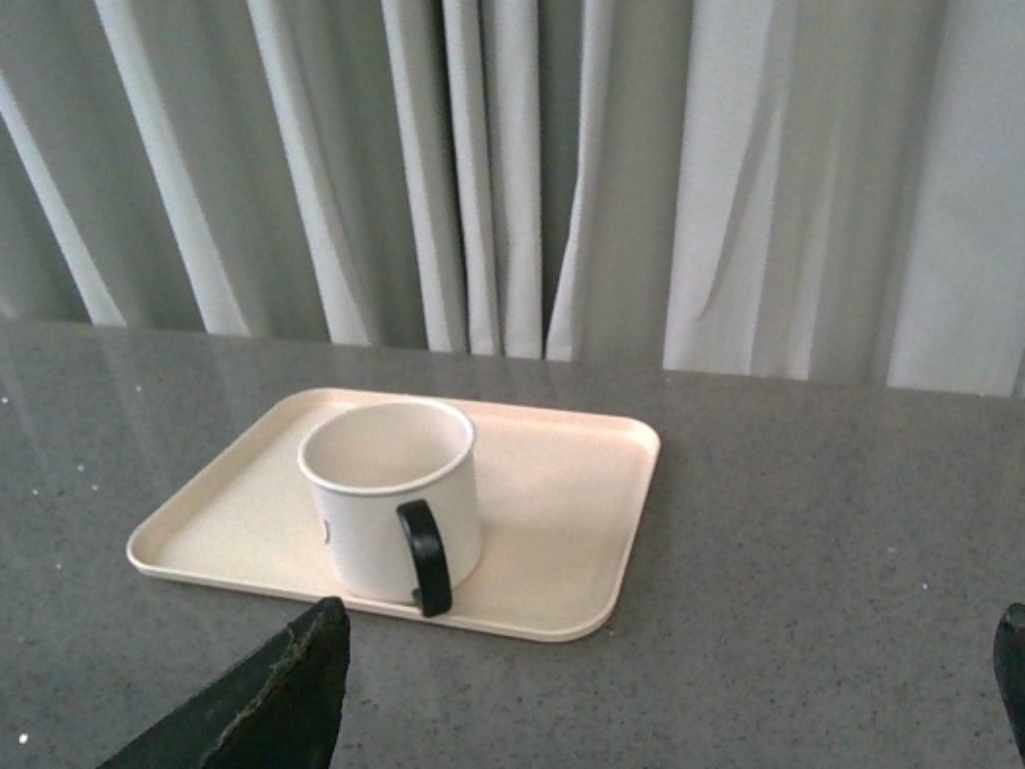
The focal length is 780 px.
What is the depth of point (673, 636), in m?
0.416
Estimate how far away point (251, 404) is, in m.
0.639
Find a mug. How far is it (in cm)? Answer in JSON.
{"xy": [388, 468], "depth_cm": 47.8}
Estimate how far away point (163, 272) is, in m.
0.771
